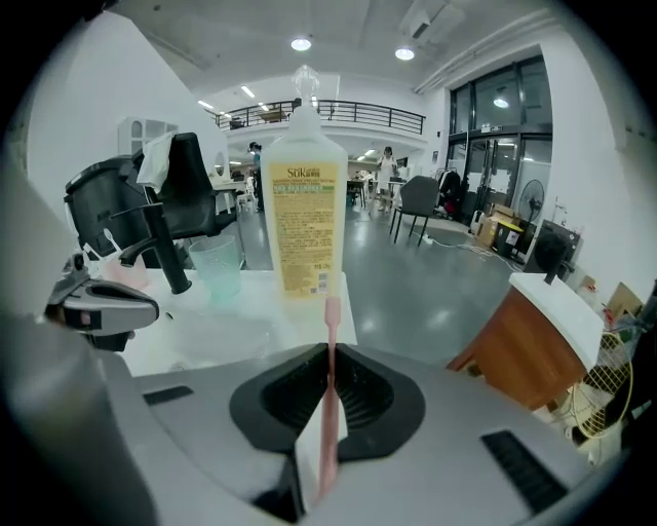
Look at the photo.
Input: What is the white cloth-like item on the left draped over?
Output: It's draped over the black office chair.
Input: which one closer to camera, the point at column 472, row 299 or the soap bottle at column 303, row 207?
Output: the soap bottle at column 303, row 207
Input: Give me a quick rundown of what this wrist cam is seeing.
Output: It's a wide fisheye view of a big white-walled indoor space with a grey floor, chairs, a couple of people in the back and a railed upper level. Up close there's a white tabletop with a labelled bottle and some cups, and a thin pink object stands upright at the gripper. The right side has a wood-sided table, a racket and assorted clutter.
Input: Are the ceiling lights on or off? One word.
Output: On
